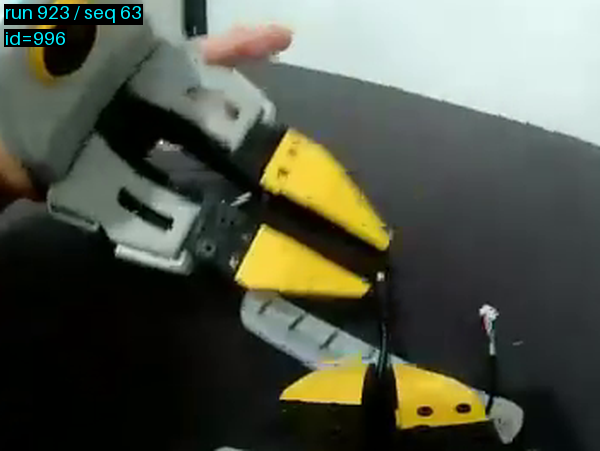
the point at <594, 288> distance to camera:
152 millimeters
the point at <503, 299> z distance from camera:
160 millimeters
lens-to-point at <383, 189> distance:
255 millimeters
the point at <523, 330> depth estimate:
142 millimeters
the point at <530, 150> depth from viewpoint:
316 millimeters
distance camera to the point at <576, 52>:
305 millimeters
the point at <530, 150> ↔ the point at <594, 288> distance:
215 millimeters
